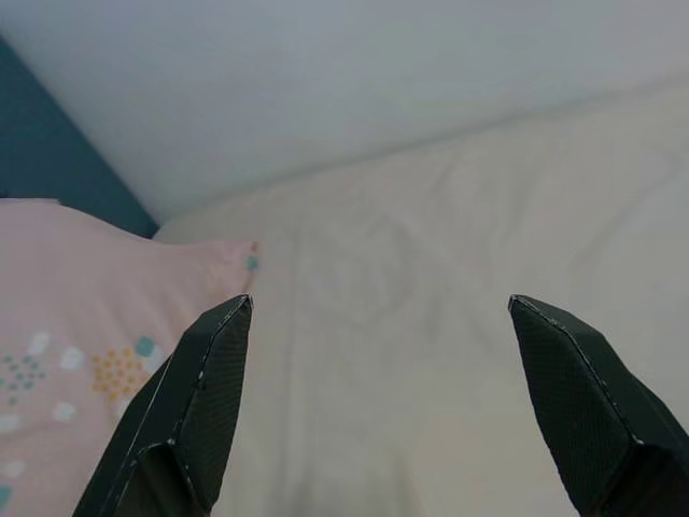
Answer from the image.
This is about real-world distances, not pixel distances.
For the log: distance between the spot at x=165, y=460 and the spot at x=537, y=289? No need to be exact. The 3D distance between the spot at x=165, y=460 and the spot at x=537, y=289 comes to 533mm.
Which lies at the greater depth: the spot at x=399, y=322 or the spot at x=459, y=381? Of the two, the spot at x=399, y=322 and the spot at x=459, y=381, the farther is the spot at x=399, y=322.
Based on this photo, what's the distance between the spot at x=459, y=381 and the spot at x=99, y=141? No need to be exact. Straight-line distance, the spot at x=459, y=381 to the spot at x=99, y=141: 824mm.
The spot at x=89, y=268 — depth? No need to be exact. The z-distance from the camera to the spot at x=89, y=268 is 532mm.
